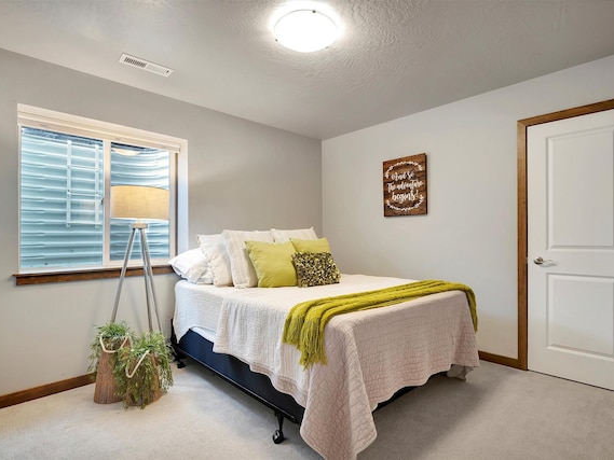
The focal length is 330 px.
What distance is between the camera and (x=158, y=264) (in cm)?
312

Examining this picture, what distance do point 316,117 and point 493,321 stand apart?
264 cm

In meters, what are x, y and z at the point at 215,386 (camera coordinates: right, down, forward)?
(-0.68, 1.17, 2.52)

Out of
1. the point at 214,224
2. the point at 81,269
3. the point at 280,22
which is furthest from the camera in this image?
the point at 214,224

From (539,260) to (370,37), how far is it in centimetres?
215

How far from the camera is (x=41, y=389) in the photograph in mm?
2398

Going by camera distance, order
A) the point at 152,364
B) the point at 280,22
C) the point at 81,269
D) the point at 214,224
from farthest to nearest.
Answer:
the point at 214,224 > the point at 81,269 > the point at 152,364 > the point at 280,22

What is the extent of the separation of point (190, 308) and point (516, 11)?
2.96 meters

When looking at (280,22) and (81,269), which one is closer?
(280,22)

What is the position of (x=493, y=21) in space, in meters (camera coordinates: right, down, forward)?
(1.09, -1.23, 1.92)

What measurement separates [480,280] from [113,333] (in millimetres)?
3001

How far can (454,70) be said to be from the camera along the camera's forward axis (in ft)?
8.25

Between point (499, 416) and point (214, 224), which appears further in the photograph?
point (214, 224)

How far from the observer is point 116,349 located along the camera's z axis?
229 cm

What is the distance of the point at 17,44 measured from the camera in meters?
2.25

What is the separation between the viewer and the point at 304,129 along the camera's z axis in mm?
4023

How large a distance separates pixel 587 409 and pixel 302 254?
2160mm

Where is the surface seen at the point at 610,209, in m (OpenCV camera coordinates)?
(2.17, -0.15, 2.32)

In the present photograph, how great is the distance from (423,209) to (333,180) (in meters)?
1.35

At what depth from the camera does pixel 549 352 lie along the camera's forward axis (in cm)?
259

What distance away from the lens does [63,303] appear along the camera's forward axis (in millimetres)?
2520

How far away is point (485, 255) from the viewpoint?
2.97m

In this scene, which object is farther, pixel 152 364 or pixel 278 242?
pixel 278 242
